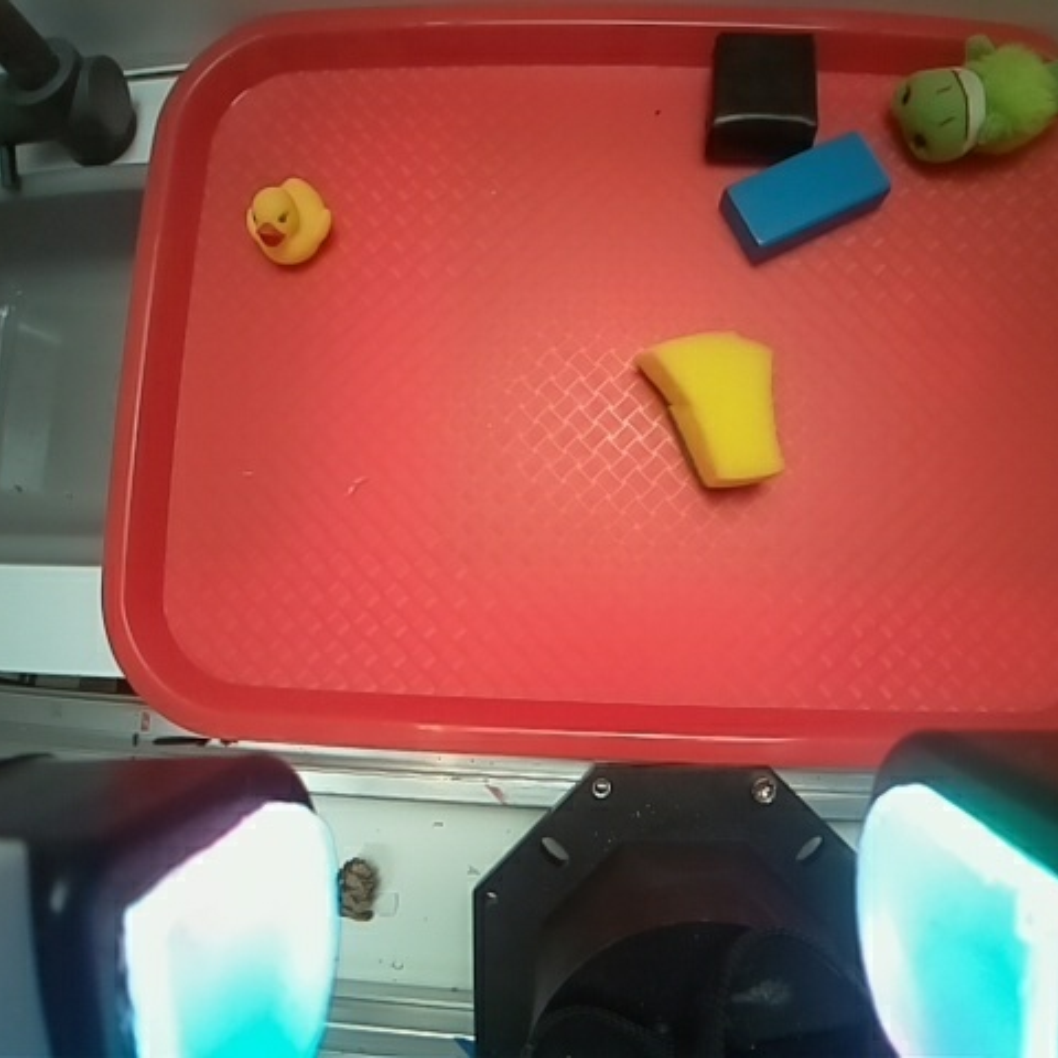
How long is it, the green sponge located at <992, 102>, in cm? 6.3 centimeters
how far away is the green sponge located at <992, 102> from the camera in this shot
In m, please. 0.262 meters
